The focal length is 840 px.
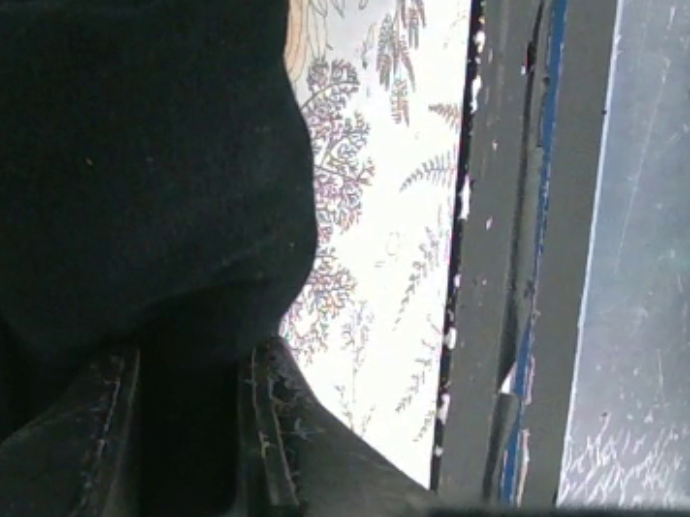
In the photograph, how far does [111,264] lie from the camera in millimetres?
111

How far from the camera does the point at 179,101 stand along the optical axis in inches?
4.20

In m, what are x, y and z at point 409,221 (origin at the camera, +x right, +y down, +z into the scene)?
(0.019, -0.011, 0.261)

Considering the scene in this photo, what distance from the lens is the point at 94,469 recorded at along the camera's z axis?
80 mm

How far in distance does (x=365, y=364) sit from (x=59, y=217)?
6.20 inches

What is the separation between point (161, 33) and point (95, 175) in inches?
0.79

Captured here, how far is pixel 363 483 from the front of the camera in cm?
8.1

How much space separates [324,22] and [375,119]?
0.036 m

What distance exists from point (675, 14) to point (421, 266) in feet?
0.841

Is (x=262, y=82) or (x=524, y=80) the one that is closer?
(x=262, y=82)

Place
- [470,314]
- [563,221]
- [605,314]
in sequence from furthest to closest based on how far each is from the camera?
1. [605,314]
2. [563,221]
3. [470,314]

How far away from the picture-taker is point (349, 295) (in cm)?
24.0

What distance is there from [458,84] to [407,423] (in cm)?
11.1

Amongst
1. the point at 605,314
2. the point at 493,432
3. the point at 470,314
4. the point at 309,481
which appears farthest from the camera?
the point at 605,314

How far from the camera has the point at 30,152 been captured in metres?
0.101

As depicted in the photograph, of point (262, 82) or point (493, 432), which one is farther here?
point (493, 432)

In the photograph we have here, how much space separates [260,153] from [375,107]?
12.2 centimetres

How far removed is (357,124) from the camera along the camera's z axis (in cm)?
22.9

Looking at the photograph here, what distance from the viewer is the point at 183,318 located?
4.67 inches

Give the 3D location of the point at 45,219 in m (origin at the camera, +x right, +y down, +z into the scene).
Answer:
(-0.040, -0.005, 0.105)

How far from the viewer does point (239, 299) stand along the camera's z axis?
0.401ft

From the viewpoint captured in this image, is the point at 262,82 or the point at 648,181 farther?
the point at 648,181

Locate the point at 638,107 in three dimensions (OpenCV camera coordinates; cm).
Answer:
(13.6, -7.2, 42.0)
